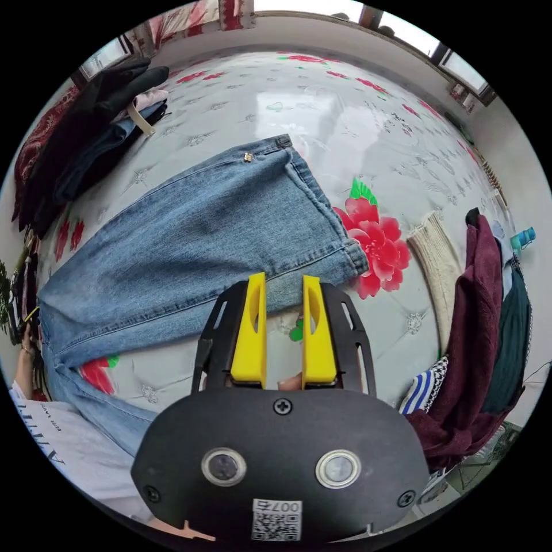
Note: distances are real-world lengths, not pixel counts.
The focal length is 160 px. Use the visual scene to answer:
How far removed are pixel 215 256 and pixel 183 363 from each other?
0.143m

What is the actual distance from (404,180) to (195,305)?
1.292 feet

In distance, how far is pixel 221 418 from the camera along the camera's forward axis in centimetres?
4.0

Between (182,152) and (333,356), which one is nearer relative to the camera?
(333,356)

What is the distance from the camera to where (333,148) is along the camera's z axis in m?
0.206

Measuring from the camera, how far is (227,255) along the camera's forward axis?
171mm

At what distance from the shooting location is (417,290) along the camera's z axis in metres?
0.188

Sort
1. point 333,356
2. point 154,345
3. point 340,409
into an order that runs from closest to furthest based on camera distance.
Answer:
point 340,409 → point 333,356 → point 154,345

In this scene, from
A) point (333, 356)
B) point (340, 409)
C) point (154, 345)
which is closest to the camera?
point (340, 409)

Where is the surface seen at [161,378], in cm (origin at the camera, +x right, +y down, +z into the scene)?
(-16.1, 13.6, 16.6)

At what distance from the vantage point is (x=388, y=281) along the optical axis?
18.8 centimetres

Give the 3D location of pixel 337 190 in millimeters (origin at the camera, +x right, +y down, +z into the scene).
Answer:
(85, -127, 197)

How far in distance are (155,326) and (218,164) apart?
0.235 metres

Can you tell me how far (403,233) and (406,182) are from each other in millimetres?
118

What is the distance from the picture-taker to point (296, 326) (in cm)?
17.9

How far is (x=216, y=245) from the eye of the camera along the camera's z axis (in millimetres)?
172

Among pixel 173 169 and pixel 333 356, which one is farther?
pixel 173 169

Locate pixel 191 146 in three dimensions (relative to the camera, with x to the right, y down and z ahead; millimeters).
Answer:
(-152, -236, 200)

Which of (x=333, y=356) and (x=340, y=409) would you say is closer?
(x=340, y=409)

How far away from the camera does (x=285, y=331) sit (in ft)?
0.585

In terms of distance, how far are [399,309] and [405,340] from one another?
0.049 metres

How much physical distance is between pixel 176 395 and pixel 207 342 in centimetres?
19.1

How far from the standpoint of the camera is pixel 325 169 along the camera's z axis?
0.657ft
